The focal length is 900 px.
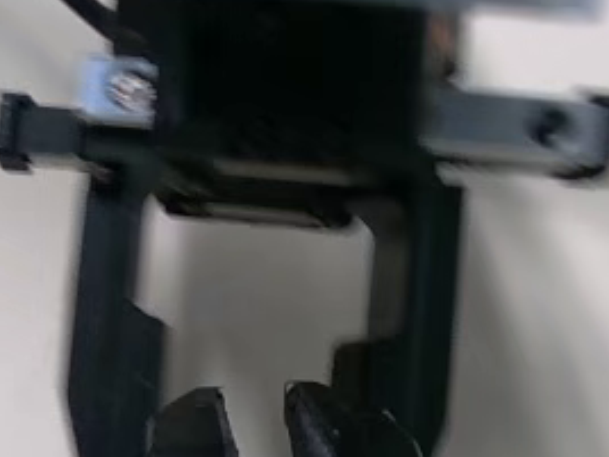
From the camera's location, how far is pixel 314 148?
0.12 meters

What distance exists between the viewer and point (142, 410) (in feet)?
0.41

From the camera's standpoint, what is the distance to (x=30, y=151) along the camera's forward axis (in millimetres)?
125

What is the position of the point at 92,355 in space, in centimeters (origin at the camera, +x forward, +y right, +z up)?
(12.5, -3.0, -1.8)

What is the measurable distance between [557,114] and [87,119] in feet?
0.21

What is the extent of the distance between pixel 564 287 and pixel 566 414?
33mm

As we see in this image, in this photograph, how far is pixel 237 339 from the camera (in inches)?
6.97

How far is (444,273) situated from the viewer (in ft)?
0.43

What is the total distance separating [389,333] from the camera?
0.13m

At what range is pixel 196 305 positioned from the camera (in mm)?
182

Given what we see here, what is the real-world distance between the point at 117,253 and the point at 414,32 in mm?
50

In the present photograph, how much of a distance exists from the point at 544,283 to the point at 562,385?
26 mm

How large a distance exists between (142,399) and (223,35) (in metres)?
0.05

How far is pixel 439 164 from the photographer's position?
0.13m

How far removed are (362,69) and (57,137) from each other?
0.141ft

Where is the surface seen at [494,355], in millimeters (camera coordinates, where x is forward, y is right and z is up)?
(194, 39, -27)

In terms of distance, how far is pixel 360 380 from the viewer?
0.465 ft

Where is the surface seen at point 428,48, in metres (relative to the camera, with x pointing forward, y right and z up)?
(0.117, 0.015, 0.022)
